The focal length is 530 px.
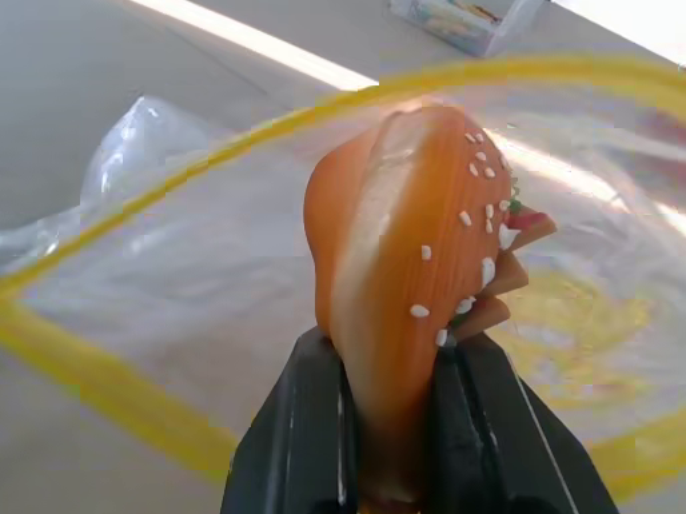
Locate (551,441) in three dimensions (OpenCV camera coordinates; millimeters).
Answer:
(25, 22, 62)

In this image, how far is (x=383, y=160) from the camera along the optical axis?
7.8cm

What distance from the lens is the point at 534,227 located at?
0.302ft

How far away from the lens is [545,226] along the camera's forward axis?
0.096 m

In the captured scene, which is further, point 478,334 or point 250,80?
point 250,80

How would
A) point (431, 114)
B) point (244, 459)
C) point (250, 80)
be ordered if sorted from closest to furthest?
point (244, 459), point (431, 114), point (250, 80)

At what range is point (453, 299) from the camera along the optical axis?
71mm

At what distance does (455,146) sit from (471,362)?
3.1cm

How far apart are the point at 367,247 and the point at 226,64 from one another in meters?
0.287

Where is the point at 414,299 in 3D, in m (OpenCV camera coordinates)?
(0.009, 0.005, 0.067)

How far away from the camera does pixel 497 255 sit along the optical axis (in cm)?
8.0

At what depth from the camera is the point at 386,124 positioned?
85mm

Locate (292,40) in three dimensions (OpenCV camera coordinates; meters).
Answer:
(-0.034, -0.148, 0.363)

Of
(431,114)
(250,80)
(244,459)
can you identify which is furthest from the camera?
(250,80)

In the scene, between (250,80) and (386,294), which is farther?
(250,80)

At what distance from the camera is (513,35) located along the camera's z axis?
435mm

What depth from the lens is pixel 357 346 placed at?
0.226ft

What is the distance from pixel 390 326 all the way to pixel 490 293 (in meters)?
0.020

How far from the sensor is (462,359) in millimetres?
72

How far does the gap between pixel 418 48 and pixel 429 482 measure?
0.383 metres

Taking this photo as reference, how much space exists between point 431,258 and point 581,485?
3.2 centimetres
